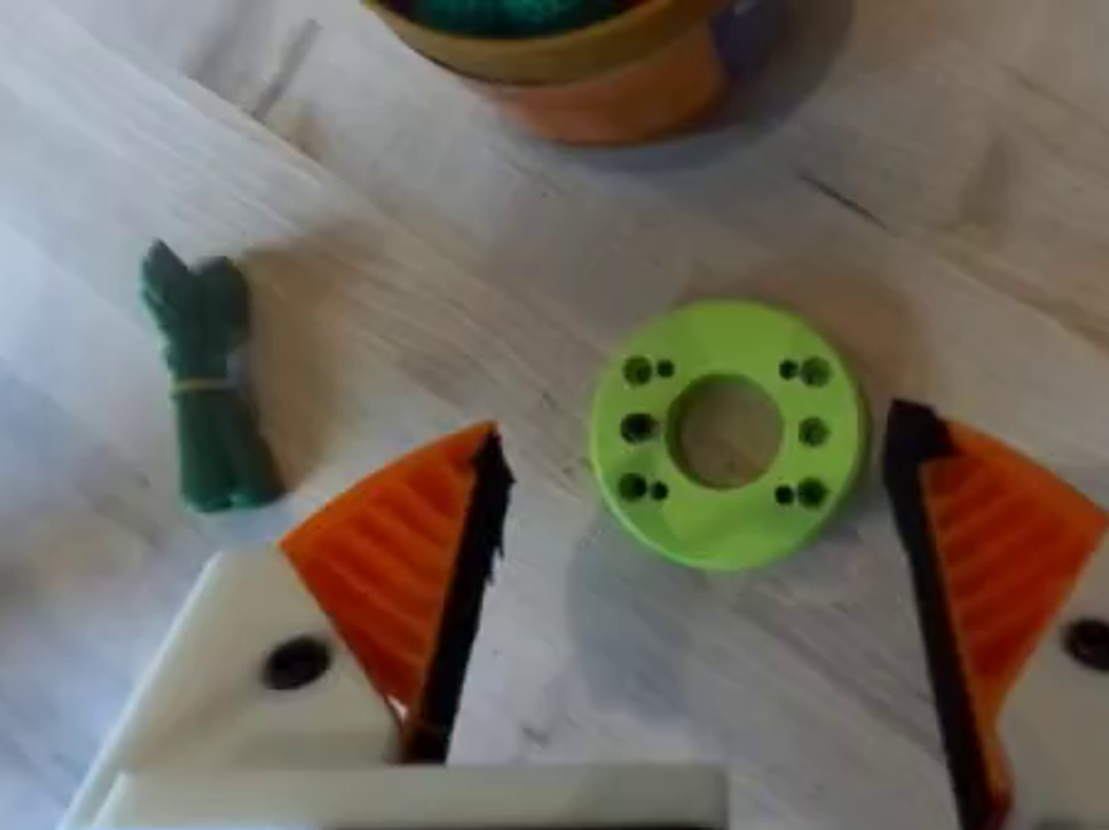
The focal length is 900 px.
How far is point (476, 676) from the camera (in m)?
0.327
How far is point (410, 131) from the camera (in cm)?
36.8
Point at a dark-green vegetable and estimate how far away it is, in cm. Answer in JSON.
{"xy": [205, 373], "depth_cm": 33.7}
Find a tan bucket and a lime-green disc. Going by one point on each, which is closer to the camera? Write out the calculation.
Tan bucket: pixel (609, 99), depth ~ 28.6 cm
Lime-green disc: pixel (725, 432), depth ~ 31.8 cm
Comparison: 28.6 < 31.8
Answer: tan bucket
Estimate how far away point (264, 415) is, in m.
0.356
